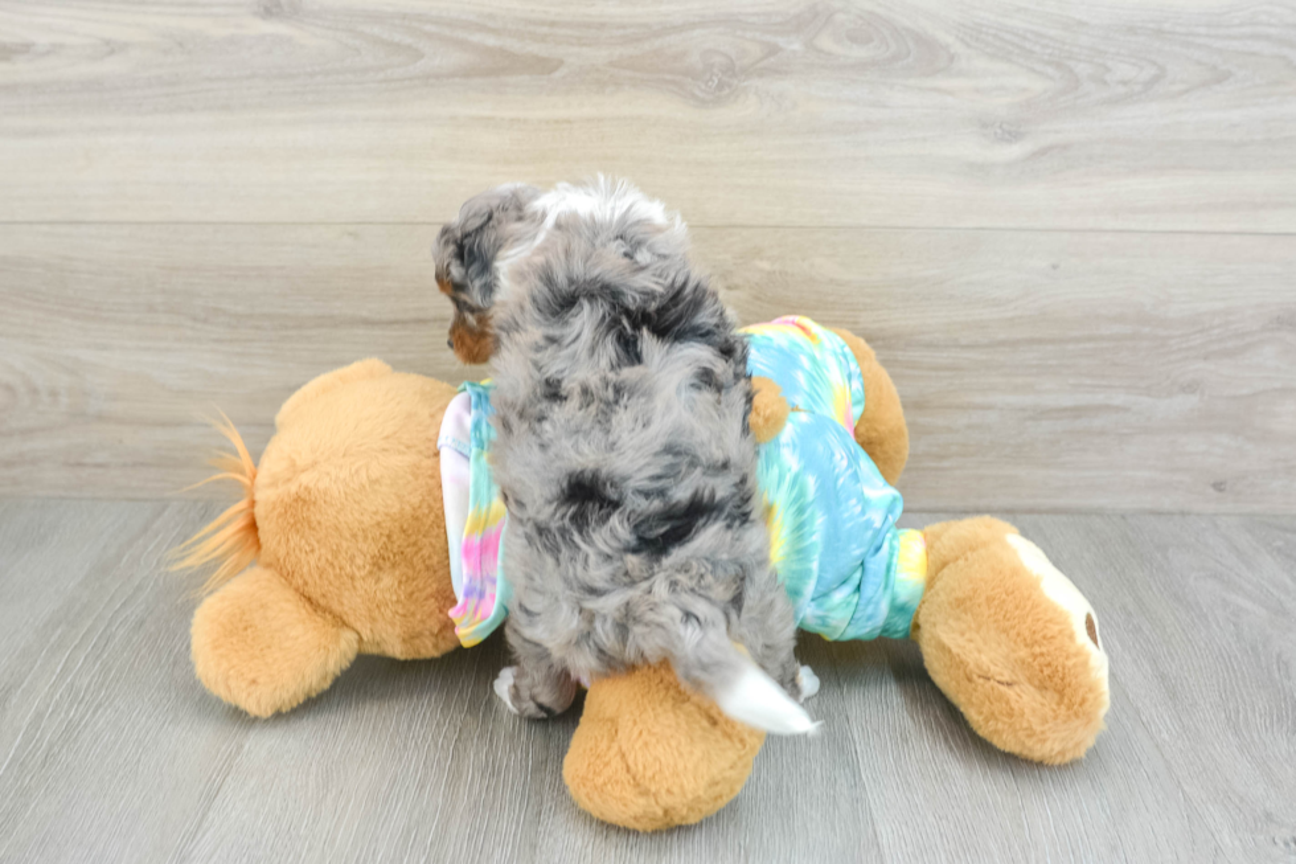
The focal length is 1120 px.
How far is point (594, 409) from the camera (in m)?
0.493
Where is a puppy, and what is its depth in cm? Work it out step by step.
Position in the image: (618, 451)
Edge pixels: (534, 189), (729, 713)
Size in the image = sqrt((729 - 534)**2 + (713 - 189)**2) = 559 px
True size ~ 24.9 cm
Distance = focal length * true size / size in the image = 1120 * 24.9 / 559 = 49.9 cm
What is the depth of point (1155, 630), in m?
0.672
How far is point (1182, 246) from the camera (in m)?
0.717
